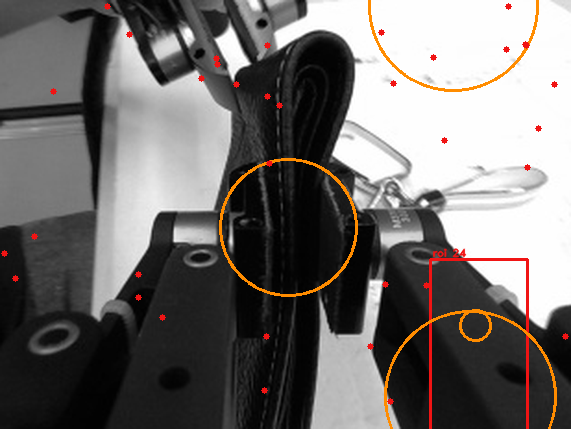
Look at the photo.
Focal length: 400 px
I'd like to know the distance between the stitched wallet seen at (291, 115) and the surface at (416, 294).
About 5.3 cm
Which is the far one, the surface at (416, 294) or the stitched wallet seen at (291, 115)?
The stitched wallet seen at (291, 115)
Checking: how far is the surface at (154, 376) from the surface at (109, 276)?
About 19.4 cm
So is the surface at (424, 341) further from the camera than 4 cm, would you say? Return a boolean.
True
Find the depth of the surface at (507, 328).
About 6.0 cm
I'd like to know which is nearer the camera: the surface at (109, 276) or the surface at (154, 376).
The surface at (154, 376)
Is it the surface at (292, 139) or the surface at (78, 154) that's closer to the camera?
The surface at (292, 139)
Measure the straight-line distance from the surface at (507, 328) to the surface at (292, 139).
About 6.2 cm
